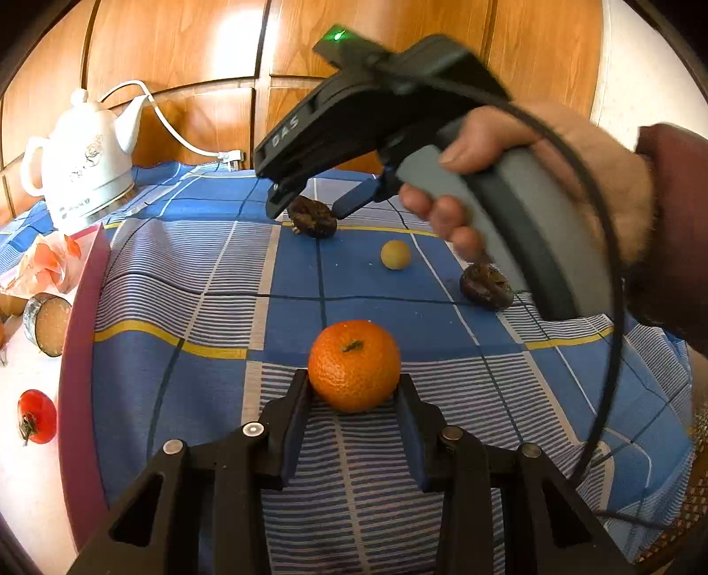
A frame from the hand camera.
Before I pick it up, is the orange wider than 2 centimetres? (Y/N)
Y
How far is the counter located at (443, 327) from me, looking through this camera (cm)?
approximately 17.0 centimetres
